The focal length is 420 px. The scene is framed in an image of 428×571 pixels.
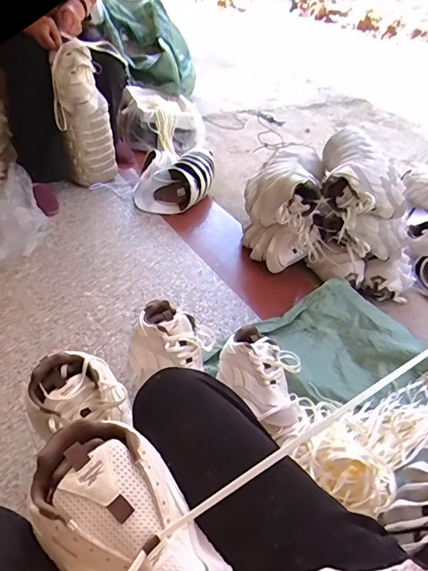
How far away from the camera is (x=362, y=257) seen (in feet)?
4.06

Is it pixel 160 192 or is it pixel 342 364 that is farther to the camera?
pixel 160 192

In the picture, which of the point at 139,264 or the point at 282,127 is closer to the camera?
the point at 139,264

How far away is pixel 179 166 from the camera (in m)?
1.47

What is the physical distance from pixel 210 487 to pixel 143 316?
18.38 inches

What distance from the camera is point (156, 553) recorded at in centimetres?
34.7

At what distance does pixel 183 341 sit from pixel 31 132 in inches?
44.99

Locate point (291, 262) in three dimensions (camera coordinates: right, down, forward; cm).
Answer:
(24.0, -7.0, 128.1)

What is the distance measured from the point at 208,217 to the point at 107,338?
0.63m

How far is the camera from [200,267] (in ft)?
4.20

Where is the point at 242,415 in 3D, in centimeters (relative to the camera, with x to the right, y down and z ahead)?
(3.2, 15.0, 47.8)

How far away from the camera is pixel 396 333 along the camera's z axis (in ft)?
3.50

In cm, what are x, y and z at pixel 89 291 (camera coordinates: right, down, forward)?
(-34.8, 1.6, 116.6)

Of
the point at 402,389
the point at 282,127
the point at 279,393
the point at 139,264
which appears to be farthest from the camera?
the point at 282,127

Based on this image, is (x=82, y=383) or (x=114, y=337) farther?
(x=114, y=337)

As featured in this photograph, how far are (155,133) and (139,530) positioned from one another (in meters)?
1.69

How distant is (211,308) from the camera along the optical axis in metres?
1.17

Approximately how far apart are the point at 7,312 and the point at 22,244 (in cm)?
25.7

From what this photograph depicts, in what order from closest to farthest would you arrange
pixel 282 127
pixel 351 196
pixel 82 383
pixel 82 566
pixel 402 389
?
pixel 82 566 < pixel 82 383 < pixel 402 389 < pixel 351 196 < pixel 282 127

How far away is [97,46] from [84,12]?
5.17 inches

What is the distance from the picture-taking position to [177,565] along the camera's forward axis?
1.124ft

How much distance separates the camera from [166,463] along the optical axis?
1.410ft

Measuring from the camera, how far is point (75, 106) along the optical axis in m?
1.33
